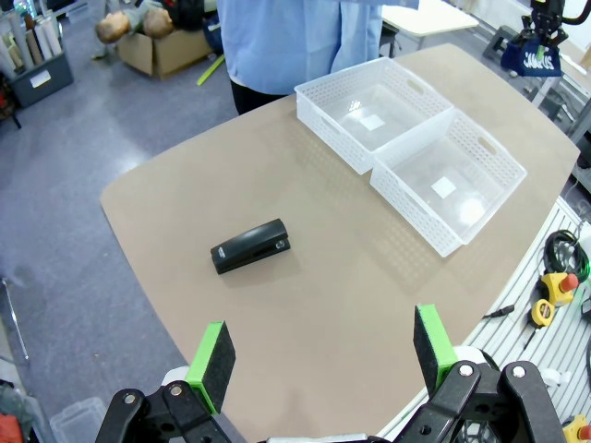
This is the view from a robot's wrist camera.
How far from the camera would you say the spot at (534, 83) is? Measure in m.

Somewhere near 2.637 m.

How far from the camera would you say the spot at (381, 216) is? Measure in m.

Somewhere near 0.576 m.

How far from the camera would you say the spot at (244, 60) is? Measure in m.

Somewhere near 0.697 m.

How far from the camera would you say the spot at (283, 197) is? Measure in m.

Somewhere near 0.575 m.

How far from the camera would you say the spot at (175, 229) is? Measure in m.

Somewhere near 0.524 m.

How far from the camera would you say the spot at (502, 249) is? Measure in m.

Somewhere near 0.567 m.

